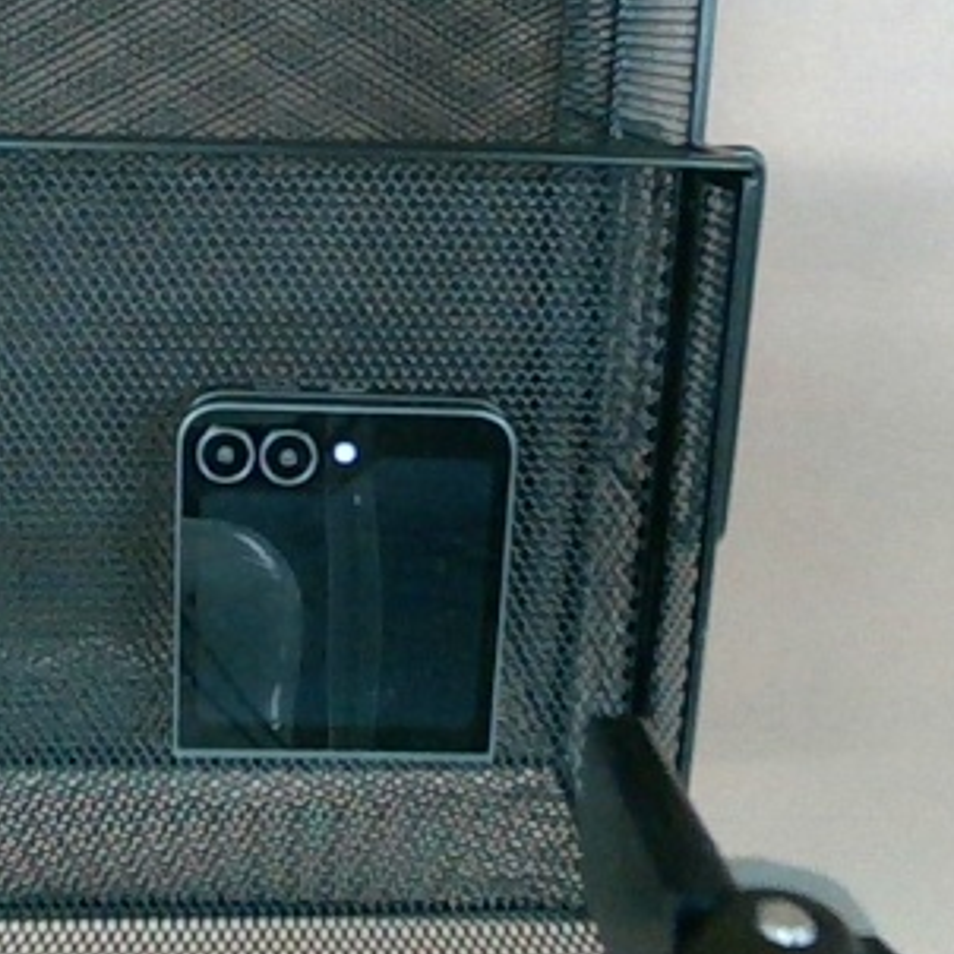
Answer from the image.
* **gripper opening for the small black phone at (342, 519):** 2.8 inches
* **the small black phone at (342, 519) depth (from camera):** 10.3 inches
